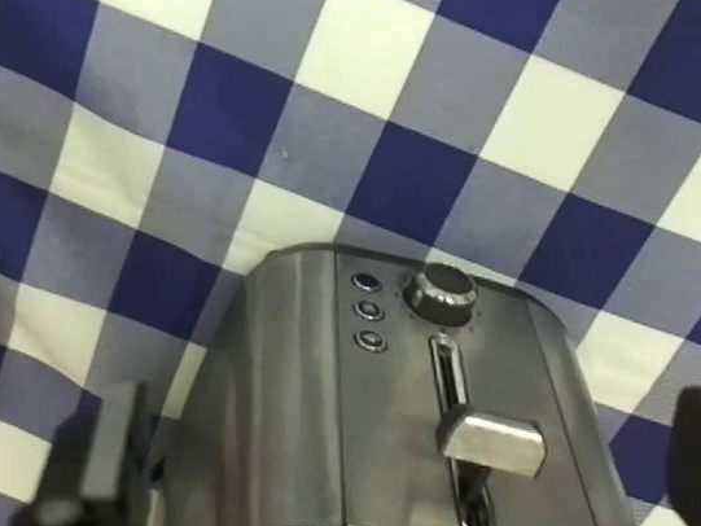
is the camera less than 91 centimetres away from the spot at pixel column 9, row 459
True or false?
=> true
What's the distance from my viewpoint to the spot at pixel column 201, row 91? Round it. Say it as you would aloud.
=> thirty-eight centimetres
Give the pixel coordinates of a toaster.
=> column 292, row 415
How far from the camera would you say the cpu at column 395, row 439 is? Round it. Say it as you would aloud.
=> no cpu visible
